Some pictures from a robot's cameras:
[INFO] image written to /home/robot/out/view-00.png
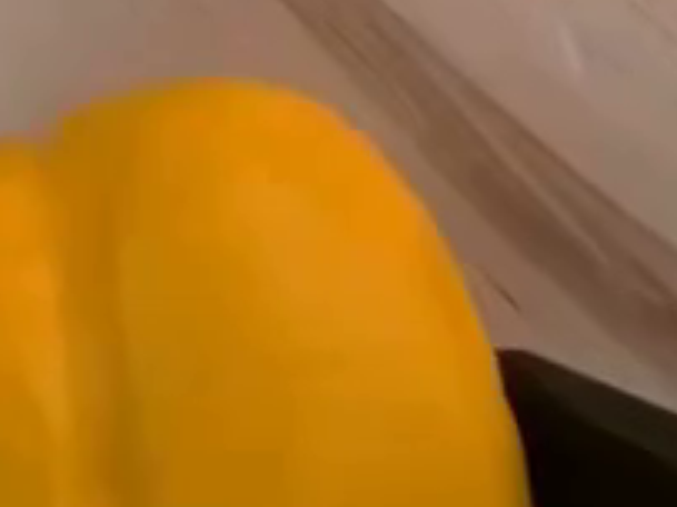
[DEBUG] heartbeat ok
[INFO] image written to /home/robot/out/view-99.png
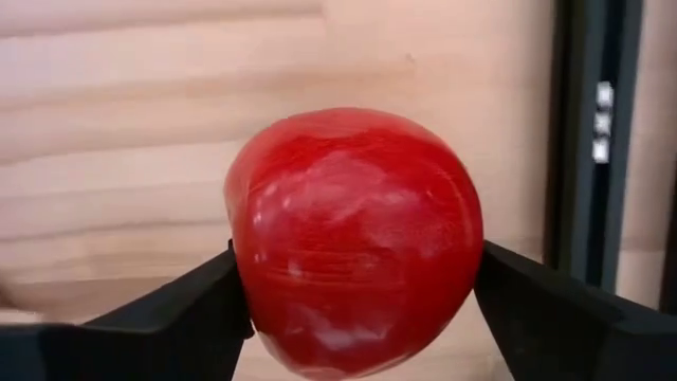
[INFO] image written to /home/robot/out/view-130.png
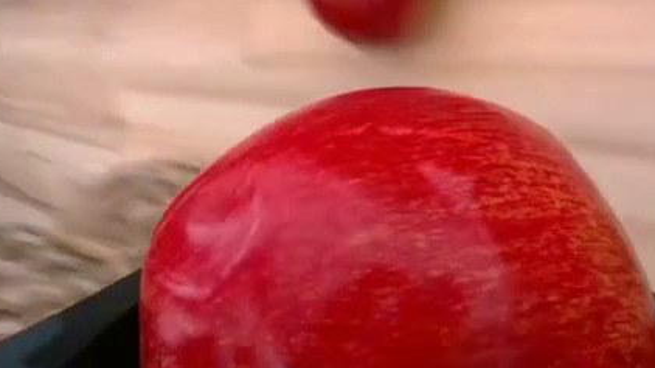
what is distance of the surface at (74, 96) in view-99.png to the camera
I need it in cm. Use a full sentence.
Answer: The range from the camera to the surface at (74, 96) in view-99.png is 15.3 centimetres.
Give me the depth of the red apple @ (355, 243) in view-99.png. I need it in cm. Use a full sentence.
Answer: From where the picture was taken, the red apple @ (355, 243) in view-99.png is about 7.5 centimetres away.
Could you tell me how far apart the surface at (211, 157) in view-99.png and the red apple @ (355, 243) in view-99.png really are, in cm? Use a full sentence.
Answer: As the crow flies, the surface at (211, 157) in view-99.png to the red apple @ (355, 243) in view-99.png is 10.4 centimetres.
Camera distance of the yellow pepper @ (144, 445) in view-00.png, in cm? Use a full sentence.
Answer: The scene depth at the yellow pepper @ (144, 445) in view-00.png is 8.0 centimetres.
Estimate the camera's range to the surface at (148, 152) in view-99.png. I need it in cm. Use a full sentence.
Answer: The photo places the surface at (148, 152) in view-99.png at a depth of 15.6 centimetres.
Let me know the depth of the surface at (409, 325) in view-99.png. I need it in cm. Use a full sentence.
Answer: The z-distance from the camera to the surface at (409, 325) in view-99.png is 7.9 centimetres.
